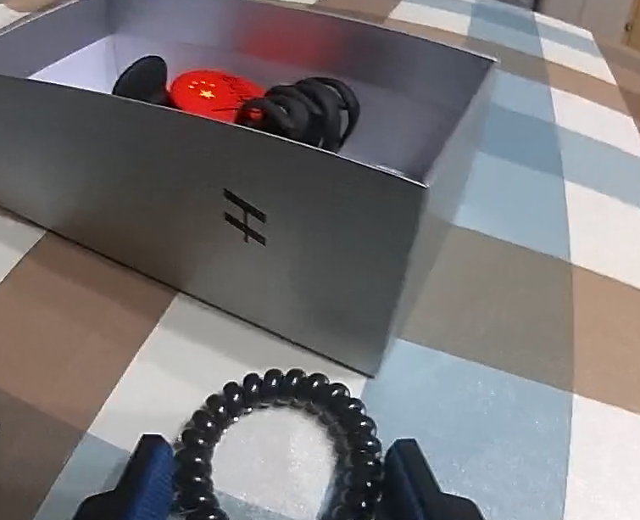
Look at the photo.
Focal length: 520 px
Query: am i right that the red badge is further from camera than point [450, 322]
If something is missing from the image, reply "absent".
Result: yes
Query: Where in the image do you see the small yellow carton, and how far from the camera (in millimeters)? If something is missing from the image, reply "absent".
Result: absent
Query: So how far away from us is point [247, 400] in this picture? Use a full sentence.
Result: The z-distance from the camera to point [247, 400] is 130 mm.
